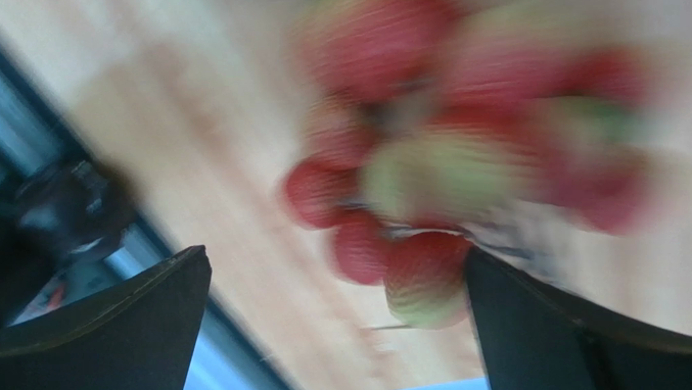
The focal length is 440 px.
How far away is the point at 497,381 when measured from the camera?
117 mm

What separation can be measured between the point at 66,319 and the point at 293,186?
128 millimetres

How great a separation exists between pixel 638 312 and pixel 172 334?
30.2cm

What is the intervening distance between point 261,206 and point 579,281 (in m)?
0.204

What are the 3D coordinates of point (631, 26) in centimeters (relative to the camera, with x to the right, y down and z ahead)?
(12.2, -7.3, 19.1)

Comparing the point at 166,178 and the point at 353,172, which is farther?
the point at 166,178

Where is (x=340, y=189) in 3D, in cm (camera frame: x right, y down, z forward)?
(-0.2, -0.2, 19.7)

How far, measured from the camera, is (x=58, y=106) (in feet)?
0.753

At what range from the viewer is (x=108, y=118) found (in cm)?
23.2

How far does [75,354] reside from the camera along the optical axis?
73 mm

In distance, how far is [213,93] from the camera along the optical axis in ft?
0.721

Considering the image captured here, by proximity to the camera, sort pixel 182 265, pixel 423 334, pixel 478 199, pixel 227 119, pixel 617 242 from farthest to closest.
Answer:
pixel 423 334 > pixel 617 242 > pixel 227 119 > pixel 478 199 > pixel 182 265

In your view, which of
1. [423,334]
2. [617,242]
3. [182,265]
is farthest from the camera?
[423,334]

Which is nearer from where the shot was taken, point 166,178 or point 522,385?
point 522,385

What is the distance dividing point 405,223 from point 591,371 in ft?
0.309

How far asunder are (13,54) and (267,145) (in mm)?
131

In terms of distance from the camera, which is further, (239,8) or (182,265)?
(239,8)

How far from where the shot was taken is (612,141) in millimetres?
162

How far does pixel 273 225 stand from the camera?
26.7cm

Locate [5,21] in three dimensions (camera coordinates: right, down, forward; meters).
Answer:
(-0.161, -0.082, 0.205)

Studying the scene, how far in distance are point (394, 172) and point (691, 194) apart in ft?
0.616

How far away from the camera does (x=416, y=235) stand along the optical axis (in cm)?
16.9

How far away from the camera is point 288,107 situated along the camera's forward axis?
22.2 cm
